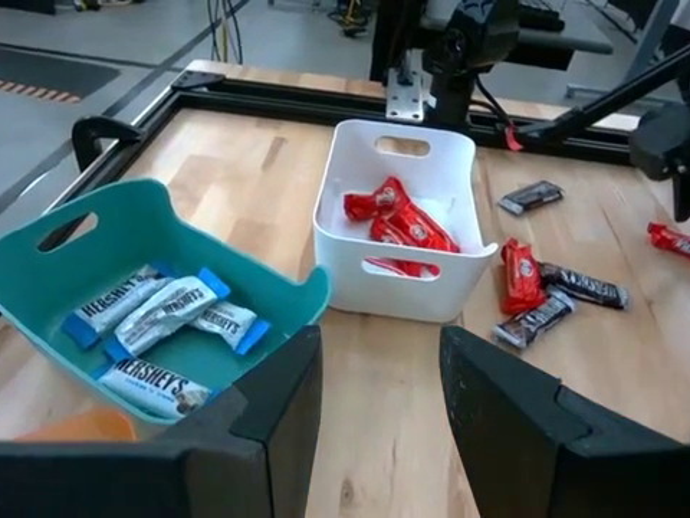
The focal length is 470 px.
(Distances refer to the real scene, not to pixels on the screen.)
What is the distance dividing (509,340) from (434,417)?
95mm

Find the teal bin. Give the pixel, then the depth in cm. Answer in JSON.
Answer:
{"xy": [20, 252], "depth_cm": 30.8}

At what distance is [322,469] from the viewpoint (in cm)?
28.6

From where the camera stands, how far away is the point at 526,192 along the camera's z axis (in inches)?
21.06

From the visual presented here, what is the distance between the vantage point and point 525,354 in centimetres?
37.0

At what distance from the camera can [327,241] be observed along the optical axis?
332 millimetres

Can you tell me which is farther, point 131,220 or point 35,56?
point 35,56

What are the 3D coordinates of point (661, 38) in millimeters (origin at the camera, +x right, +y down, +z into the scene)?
(1857, -1293, 2732)

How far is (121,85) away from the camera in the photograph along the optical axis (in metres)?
2.625

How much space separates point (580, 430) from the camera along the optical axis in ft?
0.198

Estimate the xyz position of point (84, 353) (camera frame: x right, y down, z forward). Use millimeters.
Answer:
(-185, 67, 325)

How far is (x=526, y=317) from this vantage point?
386 mm

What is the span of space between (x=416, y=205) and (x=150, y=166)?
11.75 inches

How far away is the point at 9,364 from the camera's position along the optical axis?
1.044 ft

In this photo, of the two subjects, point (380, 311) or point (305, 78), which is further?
point (305, 78)

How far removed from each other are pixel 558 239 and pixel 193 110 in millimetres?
485

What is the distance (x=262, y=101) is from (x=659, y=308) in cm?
52.1

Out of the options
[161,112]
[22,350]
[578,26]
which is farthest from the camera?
[578,26]

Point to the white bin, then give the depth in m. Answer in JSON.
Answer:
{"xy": [396, 282], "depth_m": 0.351}
